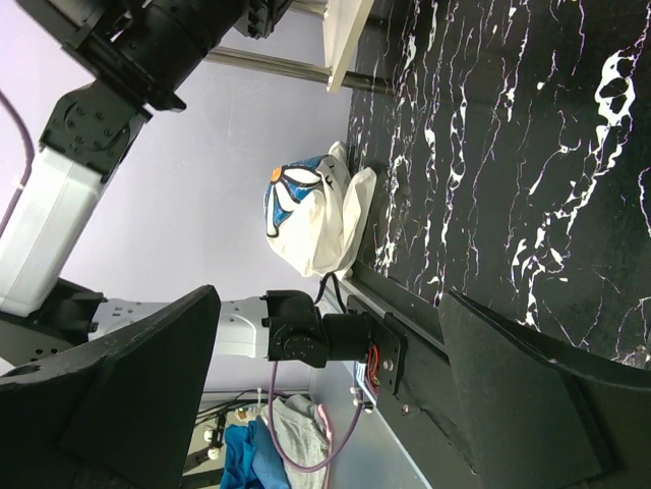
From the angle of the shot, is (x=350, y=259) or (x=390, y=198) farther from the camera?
(x=350, y=259)

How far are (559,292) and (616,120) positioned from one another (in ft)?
0.355

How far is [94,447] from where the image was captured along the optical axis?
73mm

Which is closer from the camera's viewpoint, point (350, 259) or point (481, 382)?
point (481, 382)

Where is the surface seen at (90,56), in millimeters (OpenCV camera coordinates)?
(-188, -151, 309)

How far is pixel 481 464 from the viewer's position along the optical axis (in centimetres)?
10.8

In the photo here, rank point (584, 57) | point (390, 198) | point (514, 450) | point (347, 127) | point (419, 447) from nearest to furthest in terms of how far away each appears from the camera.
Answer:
point (514, 450) < point (584, 57) < point (419, 447) < point (390, 198) < point (347, 127)

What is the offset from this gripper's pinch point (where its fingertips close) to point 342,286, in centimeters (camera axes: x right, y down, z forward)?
(2.4, 4.6, 54.3)

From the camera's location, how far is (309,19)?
72.2 cm

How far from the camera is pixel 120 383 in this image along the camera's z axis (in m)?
0.082

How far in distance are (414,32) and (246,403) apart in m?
0.733

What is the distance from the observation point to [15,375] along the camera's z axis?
0.071 metres

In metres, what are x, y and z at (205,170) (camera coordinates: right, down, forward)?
(-0.228, -0.144, 0.733)

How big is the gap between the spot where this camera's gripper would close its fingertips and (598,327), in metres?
0.180

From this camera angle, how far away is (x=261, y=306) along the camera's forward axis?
0.487 metres

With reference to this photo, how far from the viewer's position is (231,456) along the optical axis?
79.1 cm

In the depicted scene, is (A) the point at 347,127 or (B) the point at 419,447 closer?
(B) the point at 419,447

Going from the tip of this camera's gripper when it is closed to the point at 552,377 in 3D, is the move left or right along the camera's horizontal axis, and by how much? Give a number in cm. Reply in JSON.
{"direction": "right", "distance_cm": 4.4}

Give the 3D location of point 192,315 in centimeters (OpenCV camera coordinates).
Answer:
(-4.2, 2.1, 12.3)

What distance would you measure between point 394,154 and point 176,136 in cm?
40.8

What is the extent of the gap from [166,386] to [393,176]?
46.0 cm

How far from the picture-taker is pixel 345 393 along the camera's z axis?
63.6cm

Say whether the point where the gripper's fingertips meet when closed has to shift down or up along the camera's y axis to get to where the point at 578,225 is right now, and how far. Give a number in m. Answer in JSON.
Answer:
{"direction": "up", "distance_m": 0.034}

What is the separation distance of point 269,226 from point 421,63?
1.212 ft

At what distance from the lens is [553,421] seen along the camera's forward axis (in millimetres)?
73

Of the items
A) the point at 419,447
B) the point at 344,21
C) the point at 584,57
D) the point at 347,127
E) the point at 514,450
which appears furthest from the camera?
the point at 347,127

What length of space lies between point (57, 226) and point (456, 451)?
40.4 centimetres
